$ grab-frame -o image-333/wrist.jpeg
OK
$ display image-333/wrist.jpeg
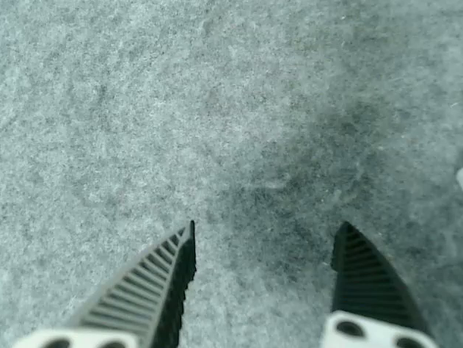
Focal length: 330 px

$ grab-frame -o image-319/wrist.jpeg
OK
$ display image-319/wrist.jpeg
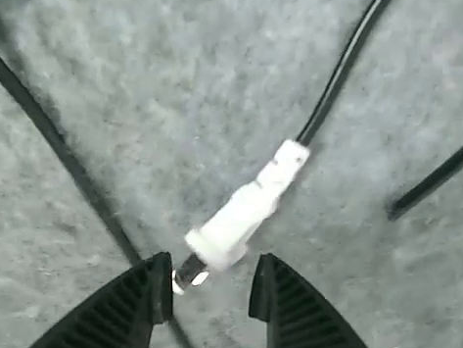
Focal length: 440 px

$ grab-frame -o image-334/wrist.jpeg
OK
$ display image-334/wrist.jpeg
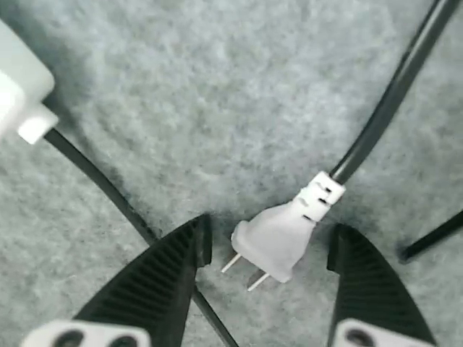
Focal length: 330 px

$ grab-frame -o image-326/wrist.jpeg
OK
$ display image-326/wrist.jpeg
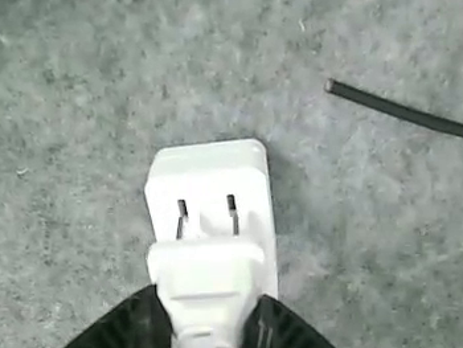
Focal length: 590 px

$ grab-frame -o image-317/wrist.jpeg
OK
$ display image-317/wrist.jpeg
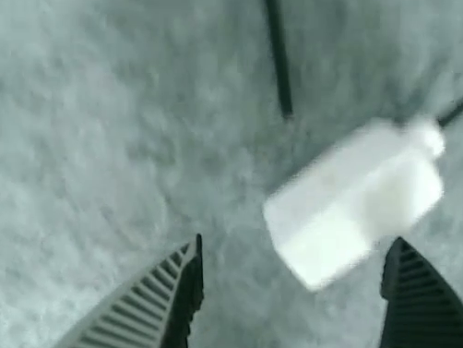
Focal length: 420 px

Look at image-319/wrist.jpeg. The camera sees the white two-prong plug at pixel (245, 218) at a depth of 13 centimeters.
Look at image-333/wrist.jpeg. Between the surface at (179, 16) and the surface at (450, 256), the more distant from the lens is the surface at (179, 16).
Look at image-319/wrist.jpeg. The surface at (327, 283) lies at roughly 15 centimeters from the camera.
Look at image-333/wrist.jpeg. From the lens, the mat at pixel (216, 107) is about 17 centimeters away.
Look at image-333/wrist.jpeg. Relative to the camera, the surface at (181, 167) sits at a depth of 17 centimeters.
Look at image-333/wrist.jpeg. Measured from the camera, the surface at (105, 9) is 19 centimeters away.
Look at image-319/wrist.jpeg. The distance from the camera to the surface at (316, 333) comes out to 10 centimeters.
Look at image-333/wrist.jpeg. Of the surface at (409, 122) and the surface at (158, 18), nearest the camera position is the surface at (409, 122).
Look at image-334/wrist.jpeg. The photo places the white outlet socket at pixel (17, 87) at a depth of 10 centimeters.
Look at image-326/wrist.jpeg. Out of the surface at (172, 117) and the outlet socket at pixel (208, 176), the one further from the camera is the surface at (172, 117).
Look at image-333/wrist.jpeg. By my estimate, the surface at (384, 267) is 10 centimeters from the camera.
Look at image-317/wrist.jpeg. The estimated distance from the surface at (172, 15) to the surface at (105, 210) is 7 centimeters.
